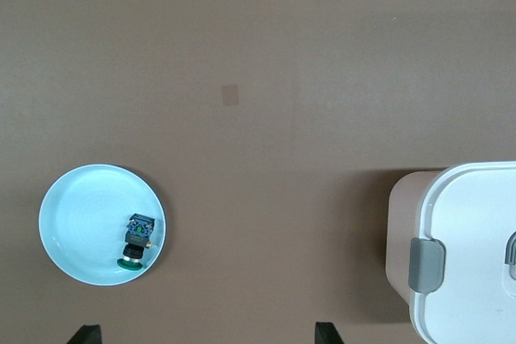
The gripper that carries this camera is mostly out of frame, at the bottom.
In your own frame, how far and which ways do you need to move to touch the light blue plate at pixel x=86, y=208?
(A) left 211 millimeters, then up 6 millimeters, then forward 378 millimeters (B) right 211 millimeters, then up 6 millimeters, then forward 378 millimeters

(A) left 211 millimeters, then up 6 millimeters, then forward 378 millimeters

